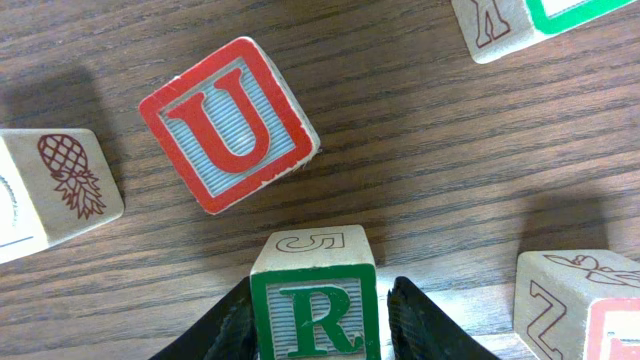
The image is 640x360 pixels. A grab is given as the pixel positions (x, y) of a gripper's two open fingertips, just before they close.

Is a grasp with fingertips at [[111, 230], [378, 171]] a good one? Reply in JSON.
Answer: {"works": false, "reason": "blocked"}

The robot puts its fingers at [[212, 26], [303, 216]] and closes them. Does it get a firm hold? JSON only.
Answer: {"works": true}

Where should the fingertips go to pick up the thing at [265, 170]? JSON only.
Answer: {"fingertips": [[174, 174], [332, 79]]}

